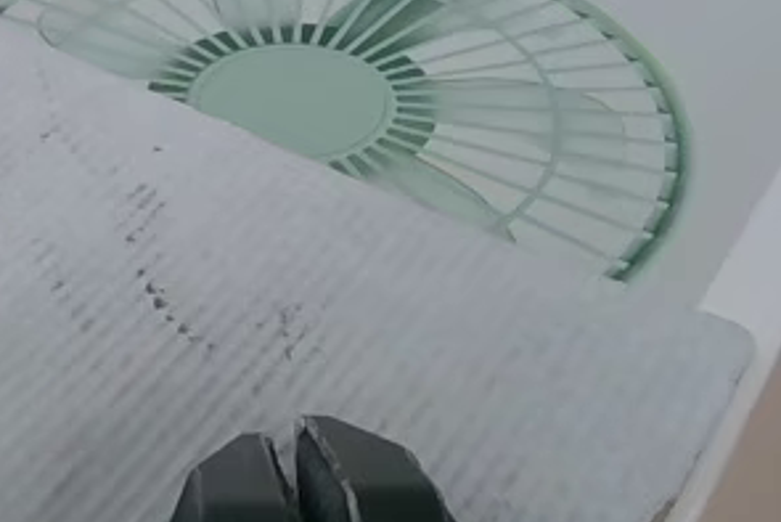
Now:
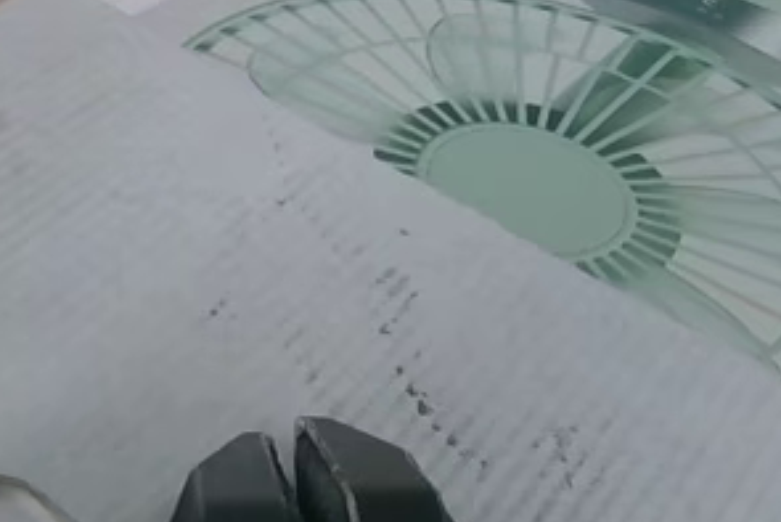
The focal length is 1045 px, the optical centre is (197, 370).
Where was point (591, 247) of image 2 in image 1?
[346, 146]
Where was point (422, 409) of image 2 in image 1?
[158, 304]
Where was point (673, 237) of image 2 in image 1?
[428, 127]
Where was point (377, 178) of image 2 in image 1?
[141, 107]
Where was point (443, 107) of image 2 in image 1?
[221, 37]
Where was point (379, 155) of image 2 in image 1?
[154, 87]
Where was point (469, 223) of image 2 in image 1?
[230, 137]
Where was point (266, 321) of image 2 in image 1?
[21, 245]
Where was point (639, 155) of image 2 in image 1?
[406, 56]
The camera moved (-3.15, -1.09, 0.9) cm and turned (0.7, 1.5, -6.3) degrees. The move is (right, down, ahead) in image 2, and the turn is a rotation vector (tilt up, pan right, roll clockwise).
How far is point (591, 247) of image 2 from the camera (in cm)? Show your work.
Match in image 1: (346, 146)
Lens distortion: small
Corrected for the turn = (346, 146) rotated by (-0.7, -1.5, 6.3) degrees = (341, 176)
Disparity in x = 341 − 591 = -250 px
Pixels from centre = 341 − 197 = 144 px
Depth = (focal length × move right − pixels from centre × move ahead) / disparity = (1045 × (-3.15) − 144 × 0.9) / (-250) = (-3291.75 − 129.6) / (-250) = -3421.35 / (-250) = 13.7 cm
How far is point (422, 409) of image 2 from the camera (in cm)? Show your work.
Match in image 1: (158, 304)
Lens distortion: small
Corrected for the turn = (158, 304) rotated by (-0.7, -1.5, 6.3) degrees = (137, 311)
Disparity in x = 137 − 422 = -285 px
Pixels from centre = 137 − 197 = -60 px
Depth = (focal length × move right − pixels from centre × move ahead) / disparity = (1045 × (-3.15) − (-60) × 0.9) / (-285) = (-3291.75 − (-54)) / (-285) = -3237.75 / (-285) = 11.4 cm
